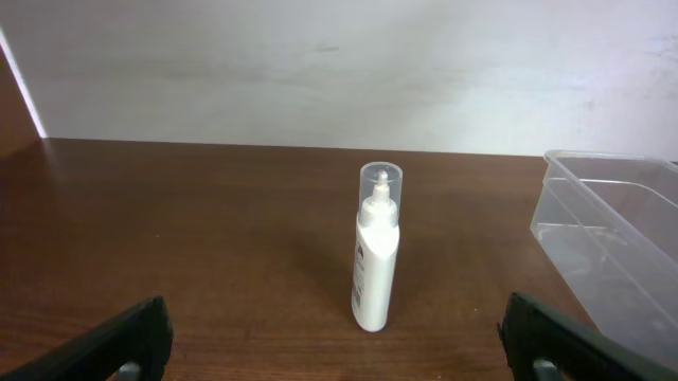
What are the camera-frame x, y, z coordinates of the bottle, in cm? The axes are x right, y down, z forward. (2.6, 2.7, 24.5)
